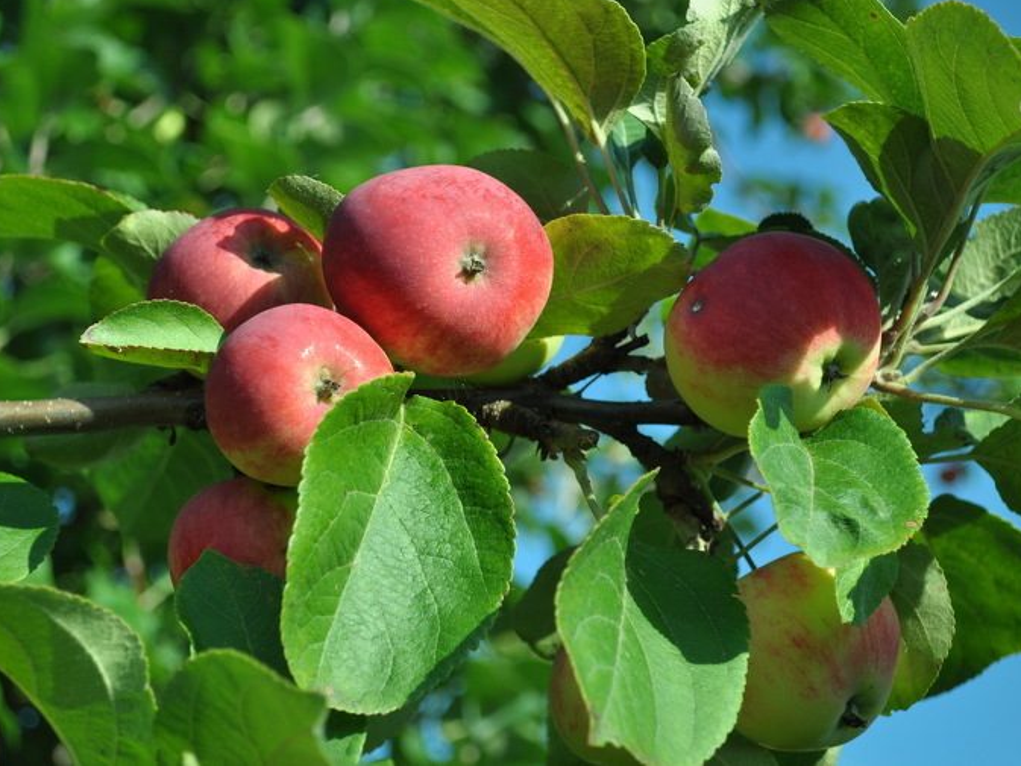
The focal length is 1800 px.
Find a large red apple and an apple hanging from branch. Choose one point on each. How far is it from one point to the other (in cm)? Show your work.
Large red apple: pixel (439, 266), depth ≈ 49.9 cm
Apple hanging from branch: pixel (774, 331), depth ≈ 50.9 cm
Difference across the image ≈ 9.6 cm
Depth difference = 50.9 - 49.9 = 1.0 cm
Straight-line distance = √(difference across the image² + depth difference²) = √(9.6² + 1.0²) = 9.7 cm
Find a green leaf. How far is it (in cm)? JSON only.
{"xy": [393, 546], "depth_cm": 45.7}
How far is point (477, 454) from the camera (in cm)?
47.6
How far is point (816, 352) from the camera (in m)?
0.504
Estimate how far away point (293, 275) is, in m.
0.532
